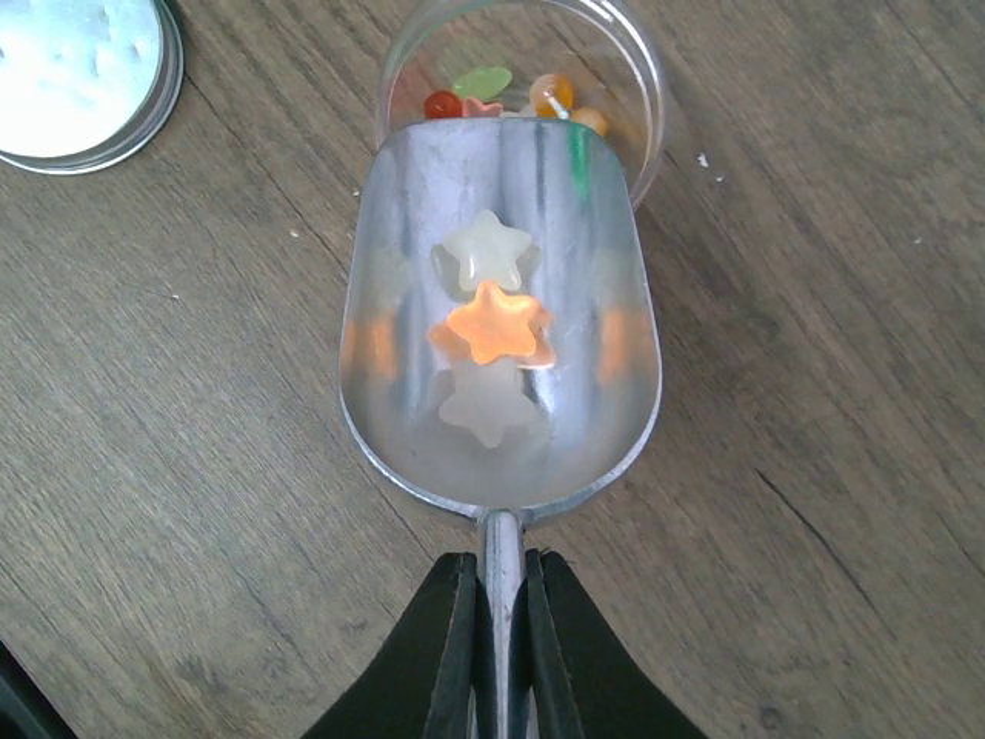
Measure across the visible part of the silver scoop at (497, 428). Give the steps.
Real size ≈ 5.0 cm
Opposite edges: (351, 428), (651, 428)
Size in pixels = 651 − 351 = 300 px
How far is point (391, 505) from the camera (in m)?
0.219
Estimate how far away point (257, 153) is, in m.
0.224
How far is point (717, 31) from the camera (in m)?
0.234
